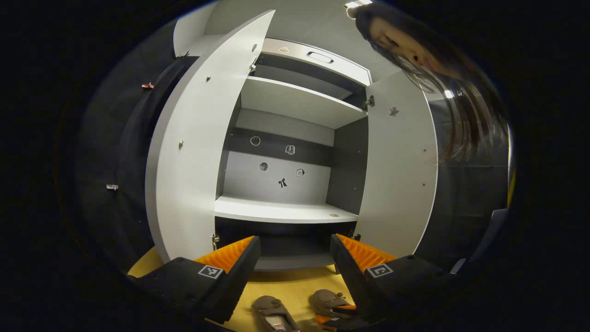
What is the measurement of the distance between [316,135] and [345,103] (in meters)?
0.260

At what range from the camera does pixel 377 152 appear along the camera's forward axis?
43.5 cm

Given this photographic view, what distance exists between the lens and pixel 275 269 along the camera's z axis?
0.353 metres

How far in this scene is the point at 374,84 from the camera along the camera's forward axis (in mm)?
453

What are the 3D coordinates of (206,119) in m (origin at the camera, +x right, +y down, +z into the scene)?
(-0.133, -0.084, 0.186)

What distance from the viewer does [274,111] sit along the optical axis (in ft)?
2.049

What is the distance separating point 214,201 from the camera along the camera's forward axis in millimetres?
318

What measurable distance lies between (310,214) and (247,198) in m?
0.262

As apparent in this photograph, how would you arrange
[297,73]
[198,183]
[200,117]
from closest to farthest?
[200,117] → [198,183] → [297,73]

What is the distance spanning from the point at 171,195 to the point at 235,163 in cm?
49.1

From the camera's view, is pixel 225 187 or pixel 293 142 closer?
pixel 225 187

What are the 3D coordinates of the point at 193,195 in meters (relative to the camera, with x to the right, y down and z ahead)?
(-0.150, 0.047, 0.181)

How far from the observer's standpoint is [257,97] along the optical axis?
19.90 inches

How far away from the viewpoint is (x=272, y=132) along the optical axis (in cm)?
63.9

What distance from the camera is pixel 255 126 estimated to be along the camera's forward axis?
0.613 meters

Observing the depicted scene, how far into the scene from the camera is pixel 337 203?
2.008 ft

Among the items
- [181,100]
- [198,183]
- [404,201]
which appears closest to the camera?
[181,100]

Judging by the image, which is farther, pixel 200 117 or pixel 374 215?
pixel 374 215

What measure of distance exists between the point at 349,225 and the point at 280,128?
0.545 metres

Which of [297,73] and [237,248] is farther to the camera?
[297,73]

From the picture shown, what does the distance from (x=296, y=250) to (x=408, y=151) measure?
547 millimetres

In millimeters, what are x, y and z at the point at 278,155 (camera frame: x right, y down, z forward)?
(-67, -65, 645)

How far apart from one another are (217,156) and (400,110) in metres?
0.538
